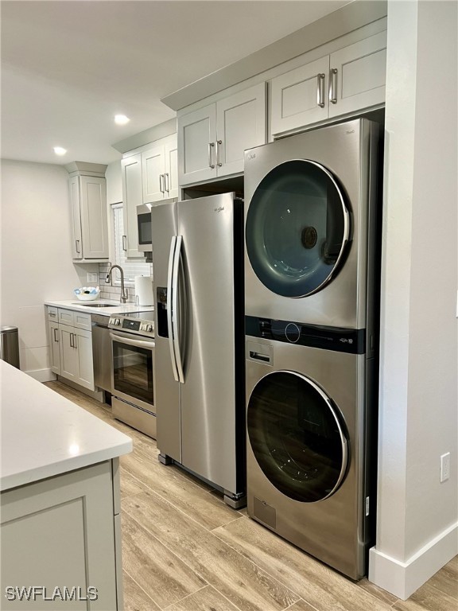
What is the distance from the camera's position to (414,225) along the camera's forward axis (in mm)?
1832

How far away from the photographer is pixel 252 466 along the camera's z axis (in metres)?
2.46

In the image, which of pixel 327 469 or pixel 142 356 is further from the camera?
pixel 142 356

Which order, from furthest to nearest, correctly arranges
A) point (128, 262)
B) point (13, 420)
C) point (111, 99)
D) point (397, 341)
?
point (128, 262)
point (111, 99)
point (397, 341)
point (13, 420)

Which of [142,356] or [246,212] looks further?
[142,356]

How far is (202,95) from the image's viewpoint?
2992 mm

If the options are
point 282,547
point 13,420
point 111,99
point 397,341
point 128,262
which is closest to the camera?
point 13,420

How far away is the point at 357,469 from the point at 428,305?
2.45 ft

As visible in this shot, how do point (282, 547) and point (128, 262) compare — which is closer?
point (282, 547)

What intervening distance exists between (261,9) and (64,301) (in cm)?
417

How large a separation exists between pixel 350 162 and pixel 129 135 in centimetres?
288

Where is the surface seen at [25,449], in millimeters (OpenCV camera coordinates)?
(-484, 342, 1104)

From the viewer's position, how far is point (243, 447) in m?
2.64

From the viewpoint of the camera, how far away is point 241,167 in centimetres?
276

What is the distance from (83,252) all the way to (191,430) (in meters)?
3.32

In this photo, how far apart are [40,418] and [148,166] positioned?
3.19 metres

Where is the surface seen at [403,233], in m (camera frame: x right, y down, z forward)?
(0.69, -0.28, 1.83)

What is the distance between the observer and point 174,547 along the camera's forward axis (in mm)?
2309

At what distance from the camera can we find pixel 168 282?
284 cm

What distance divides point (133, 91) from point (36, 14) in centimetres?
102

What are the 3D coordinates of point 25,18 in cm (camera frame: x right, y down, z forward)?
(-95, -134, 218)

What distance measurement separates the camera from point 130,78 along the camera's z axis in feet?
9.49

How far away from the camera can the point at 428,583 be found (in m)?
2.03
